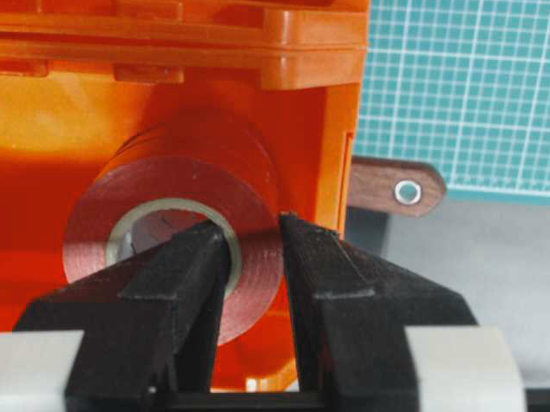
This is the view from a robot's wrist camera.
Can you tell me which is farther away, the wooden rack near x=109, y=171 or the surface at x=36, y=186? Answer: not in frame
Find the orange container rack and give the pixel. Answer: x=311, y=49
